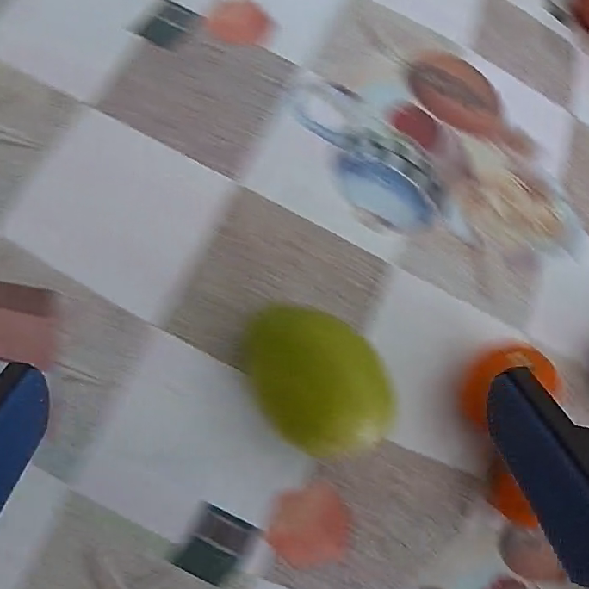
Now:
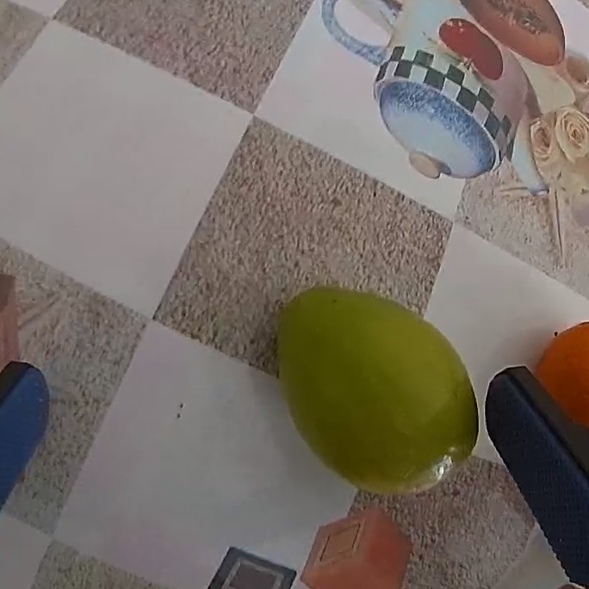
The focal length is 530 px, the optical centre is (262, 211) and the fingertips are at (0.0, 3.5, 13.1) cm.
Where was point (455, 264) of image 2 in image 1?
[392, 296]
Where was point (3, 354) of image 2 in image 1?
[44, 346]
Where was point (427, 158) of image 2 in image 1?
[372, 215]
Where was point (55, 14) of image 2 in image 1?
[88, 100]
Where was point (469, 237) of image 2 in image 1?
[405, 276]
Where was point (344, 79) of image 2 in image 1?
[307, 155]
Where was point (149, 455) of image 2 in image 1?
[149, 426]
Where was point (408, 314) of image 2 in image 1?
[350, 332]
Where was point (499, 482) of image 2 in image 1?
[431, 472]
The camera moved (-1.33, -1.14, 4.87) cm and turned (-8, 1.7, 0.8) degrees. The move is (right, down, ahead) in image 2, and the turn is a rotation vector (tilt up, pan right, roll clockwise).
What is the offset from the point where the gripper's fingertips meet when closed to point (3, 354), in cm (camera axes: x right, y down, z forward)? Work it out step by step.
In image 1: (44, 346)
Lens distortion: large, but it mostly cancels out here
Corrected for the turn = (44, 346) rotated by (8, -1.7, -0.8) degrees = (33, 274)
Parallax in y = 274 - 354 = -80 px
Pixels from centre = 274 - 211 = 63 px
Depth = (focal length × move down - pixels from centre × move ahead) / parallax = (530 × (-1.14) - 63 × 4.87) / (-80) = (-604.2 - 306.81) / (-80) = -911.01 / (-80) = 11.4 cm
Right of the camera ≈ -6.3 cm
Down from the camera ≈ 3.5 cm
From the fingertips = (right, down, depth) - fingertips = (-6.3, 3.5, 11.4) - (0.0, 3.5, 13.1) = (-6.3, 0.0, -1.7) cm
If I closed now, would that point be between the fingertips? no
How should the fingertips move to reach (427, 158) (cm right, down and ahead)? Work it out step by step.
In image 1: (372, 215)
Lens distortion: small
Corrected for the turn = (372, 215) rotated by (8, -1.7, -0.8) degrees = (356, 139)
Parallax in x = 356 - 427 = -71 px
Pixels from centre = 356 - 262 = 94 px
Depth = (focal length × move right - pixels from centre × move ahead) / parallax = (530 × (-1.33) - 94 × 4.87) / (-71) = (-704.9 - 457.78) / (-71) = -1162.68 / (-71) = 16.4 cm
Right of the camera ≈ 5.3 cm
Down from the camera ≈ -1.7 cm
From the fingertips = (right, down, depth) - fingertips = (5.3, -1.7, 16.4) - (0.0, 3.5, 13.1) = (5.3, -5.2, 3.3) cm
If I closed now, would that point be between the fingertips? no
